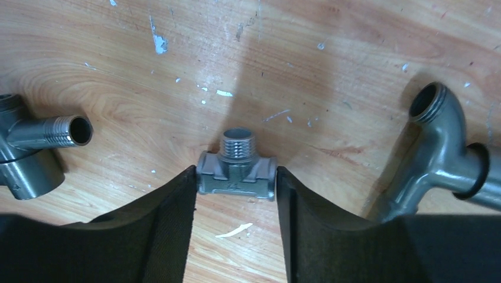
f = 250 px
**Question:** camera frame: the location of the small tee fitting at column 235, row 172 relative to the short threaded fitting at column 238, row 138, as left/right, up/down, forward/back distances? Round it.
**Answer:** left 0 centimetres, down 2 centimetres and forward 0 centimetres

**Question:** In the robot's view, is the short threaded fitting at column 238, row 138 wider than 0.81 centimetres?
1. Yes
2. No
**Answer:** 1. Yes

